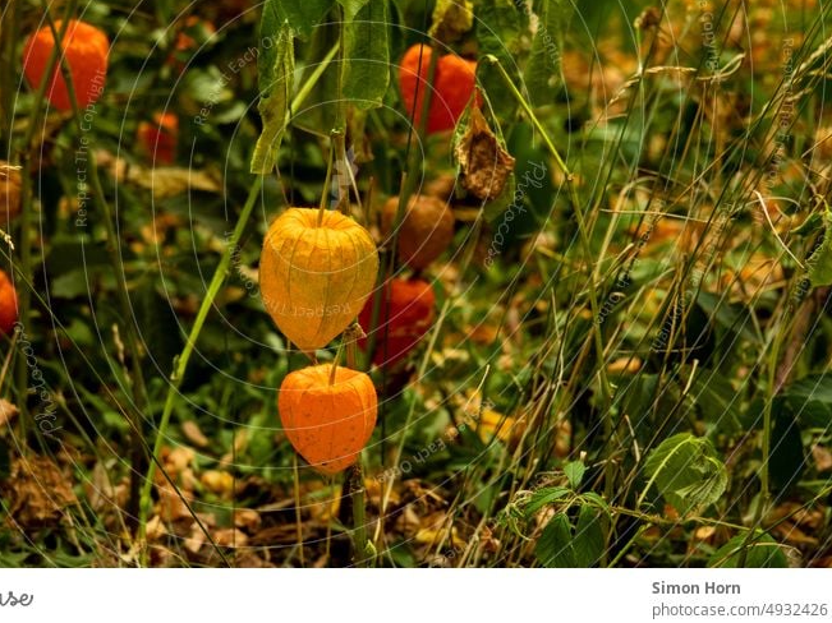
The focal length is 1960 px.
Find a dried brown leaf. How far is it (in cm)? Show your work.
Pixel: (483, 160)
Opposite edges: (473, 107), (491, 198)
Apparent span = sqrt((491 - 473)**2 + (198 - 107)**2) = 93 px
Actual span ~ 3.7 cm
Depth = focal length * actual span / apparent span = 1960 * 3.7 / 93 = 78.0 cm
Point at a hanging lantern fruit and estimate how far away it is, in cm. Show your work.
Pixel: (327, 414)
Opposite edges: (317, 365), (339, 471)
Apparent span = sqrt((339 - 317)**2 + (471 - 365)**2) = 108 px
Actual span ~ 4.3 cm
Depth = focal length * actual span / apparent span = 1960 * 4.3 / 108 = 78.0 cm
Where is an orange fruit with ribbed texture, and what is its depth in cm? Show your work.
Pixel: (316, 273)
Opposite edges: (306, 350), (323, 211)
Apparent span = sqrt((323 - 306)**2 + (350 - 211)**2) = 140 px
Actual span ~ 5.4 cm
Depth = focal length * actual span / apparent span = 1960 * 5.4 / 140 = 75.6 cm
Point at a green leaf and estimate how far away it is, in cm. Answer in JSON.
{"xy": [274, 82], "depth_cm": 74.5}
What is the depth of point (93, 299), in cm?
103.3
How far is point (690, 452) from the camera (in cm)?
78.4
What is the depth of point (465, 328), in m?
1.107
